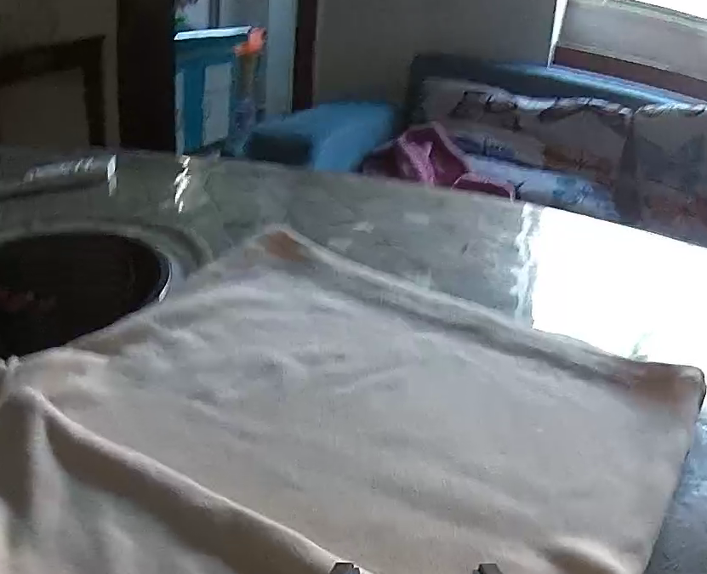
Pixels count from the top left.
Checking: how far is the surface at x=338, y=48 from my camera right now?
About 2.04 m

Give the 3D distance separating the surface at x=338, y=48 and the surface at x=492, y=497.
About 2.03 m

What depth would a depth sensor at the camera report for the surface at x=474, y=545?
About 0.20 m

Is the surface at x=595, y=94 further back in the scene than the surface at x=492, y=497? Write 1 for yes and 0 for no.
1

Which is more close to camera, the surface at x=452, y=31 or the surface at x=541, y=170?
The surface at x=541, y=170

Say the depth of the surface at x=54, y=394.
About 0.26 m

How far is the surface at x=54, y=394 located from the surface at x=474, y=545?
About 0.19 m

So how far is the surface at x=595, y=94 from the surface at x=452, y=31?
About 0.50 m

